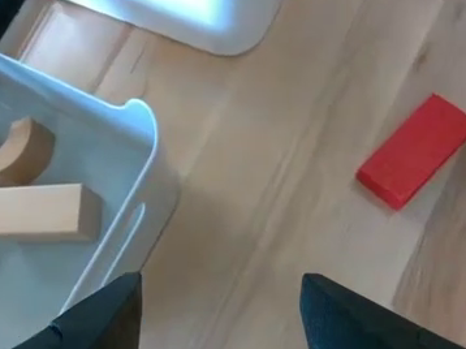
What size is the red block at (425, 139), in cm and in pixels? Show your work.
Real size ≈ 6.3 cm
Edges: (375, 193), (456, 108)
Size in pixels = sqrt((456 - 375)^2 + (193 - 108)^2) = 117 px
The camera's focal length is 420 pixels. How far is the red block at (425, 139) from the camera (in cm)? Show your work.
Depth = focal length * real size / size in pixels = 420 * 6.3 / 117 = 22.6 cm
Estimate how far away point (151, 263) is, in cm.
25.9
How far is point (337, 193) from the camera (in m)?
0.245
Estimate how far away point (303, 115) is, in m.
0.260
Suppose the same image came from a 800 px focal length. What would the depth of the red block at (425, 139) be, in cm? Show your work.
Depth = focal length * real size / size in pixels = 800 * 6.3 / 117 = 43.1 cm
